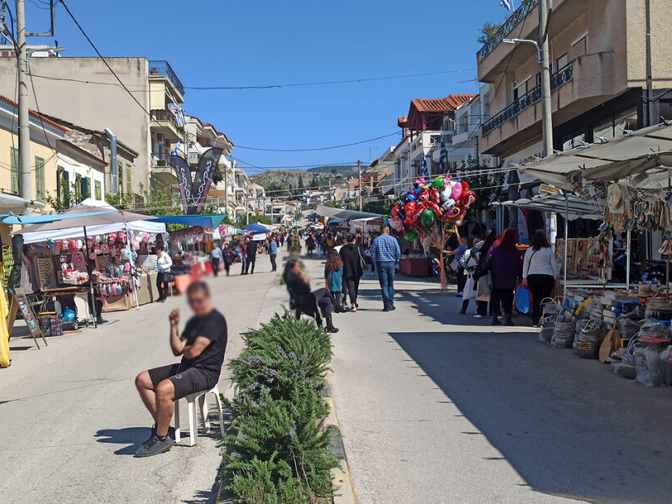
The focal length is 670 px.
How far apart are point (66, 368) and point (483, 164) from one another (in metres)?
28.0

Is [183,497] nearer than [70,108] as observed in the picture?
Yes

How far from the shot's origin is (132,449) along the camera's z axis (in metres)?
5.93

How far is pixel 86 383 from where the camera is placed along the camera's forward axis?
8.31 meters

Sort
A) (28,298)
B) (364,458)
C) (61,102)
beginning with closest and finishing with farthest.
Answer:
(364,458) < (28,298) < (61,102)

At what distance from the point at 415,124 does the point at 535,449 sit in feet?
170

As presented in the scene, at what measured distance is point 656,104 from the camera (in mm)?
19149

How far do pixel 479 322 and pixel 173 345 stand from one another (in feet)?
37.9

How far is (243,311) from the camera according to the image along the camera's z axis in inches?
121

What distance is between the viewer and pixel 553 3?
22153mm

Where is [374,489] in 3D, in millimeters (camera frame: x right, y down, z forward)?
(279, 1749, 4957)

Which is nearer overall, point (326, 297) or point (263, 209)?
point (326, 297)

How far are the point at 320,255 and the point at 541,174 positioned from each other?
25.4ft

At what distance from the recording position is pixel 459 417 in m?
6.74

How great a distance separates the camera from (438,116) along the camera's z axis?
54171 mm

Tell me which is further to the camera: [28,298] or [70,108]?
[70,108]

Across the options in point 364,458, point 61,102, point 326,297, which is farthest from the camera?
point 61,102

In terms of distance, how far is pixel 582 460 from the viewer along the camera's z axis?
5414mm

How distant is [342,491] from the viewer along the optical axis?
181 inches

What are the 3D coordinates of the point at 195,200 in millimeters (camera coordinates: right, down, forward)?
(-590, -217, 2808)

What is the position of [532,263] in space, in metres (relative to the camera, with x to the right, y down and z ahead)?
(3.51, 0.20, 12.08)

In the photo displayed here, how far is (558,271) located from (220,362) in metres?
8.90

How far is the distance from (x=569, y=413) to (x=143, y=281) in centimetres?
499
